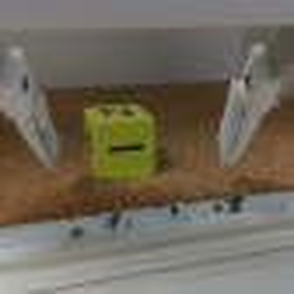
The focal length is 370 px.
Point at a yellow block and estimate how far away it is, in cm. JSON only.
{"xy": [120, 141], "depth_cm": 19.8}
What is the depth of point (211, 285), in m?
0.15
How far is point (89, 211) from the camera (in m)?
0.17
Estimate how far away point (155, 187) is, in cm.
19.6
